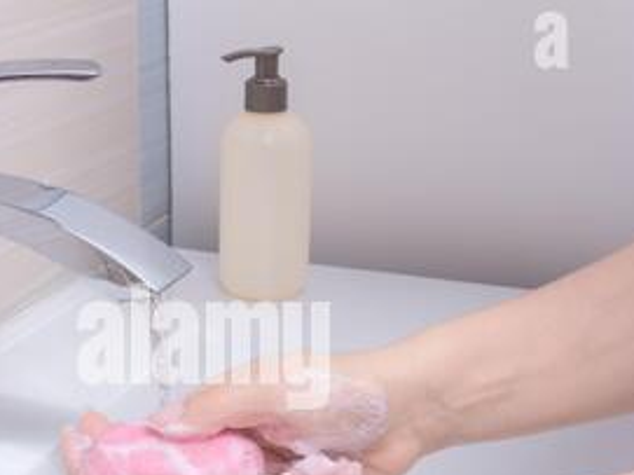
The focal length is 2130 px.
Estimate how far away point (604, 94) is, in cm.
135.5
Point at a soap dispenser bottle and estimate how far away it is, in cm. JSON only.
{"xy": [265, 190], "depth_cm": 135.5}
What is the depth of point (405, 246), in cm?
145.0
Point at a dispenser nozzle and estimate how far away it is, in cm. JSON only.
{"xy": [263, 80], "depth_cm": 131.0}
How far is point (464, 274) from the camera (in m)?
1.45
